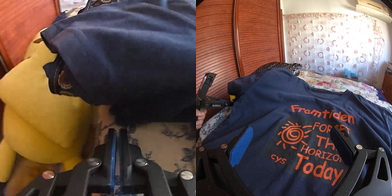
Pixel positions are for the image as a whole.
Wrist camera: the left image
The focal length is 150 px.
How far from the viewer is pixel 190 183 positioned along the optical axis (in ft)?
0.166

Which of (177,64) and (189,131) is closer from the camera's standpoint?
(177,64)

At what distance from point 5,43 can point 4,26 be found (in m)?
0.080

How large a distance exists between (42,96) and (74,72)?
0.144m

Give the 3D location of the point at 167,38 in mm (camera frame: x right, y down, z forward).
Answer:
(52, -46, 96)

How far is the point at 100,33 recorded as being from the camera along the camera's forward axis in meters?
0.100

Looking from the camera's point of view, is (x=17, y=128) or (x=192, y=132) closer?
(x=192, y=132)

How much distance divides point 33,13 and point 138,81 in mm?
847

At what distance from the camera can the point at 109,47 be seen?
9.9cm

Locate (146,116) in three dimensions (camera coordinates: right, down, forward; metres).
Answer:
(0.041, 0.016, 0.118)

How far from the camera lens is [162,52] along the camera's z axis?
0.306ft

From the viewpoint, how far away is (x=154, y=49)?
9.4cm

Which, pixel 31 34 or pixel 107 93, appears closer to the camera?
pixel 107 93

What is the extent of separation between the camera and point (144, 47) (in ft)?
0.313

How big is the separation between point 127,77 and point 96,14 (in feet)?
0.250

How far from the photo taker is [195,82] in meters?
0.092

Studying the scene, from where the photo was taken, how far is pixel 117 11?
0.127m
